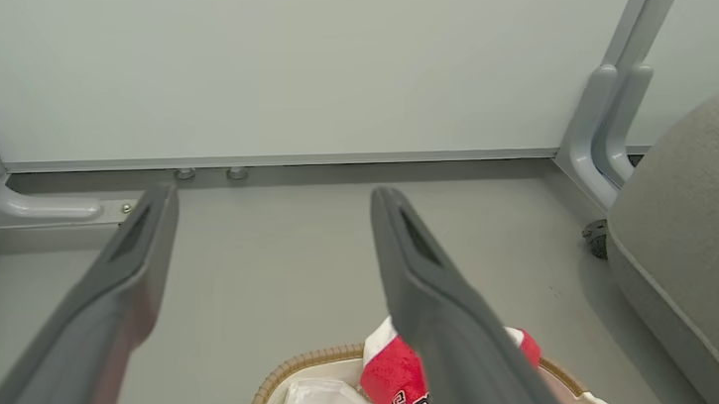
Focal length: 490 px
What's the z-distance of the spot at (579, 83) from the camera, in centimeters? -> 88.4 cm
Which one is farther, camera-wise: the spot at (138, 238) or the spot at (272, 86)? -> the spot at (272, 86)
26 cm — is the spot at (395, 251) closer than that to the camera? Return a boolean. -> true
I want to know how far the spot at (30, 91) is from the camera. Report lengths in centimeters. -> 65.6 cm
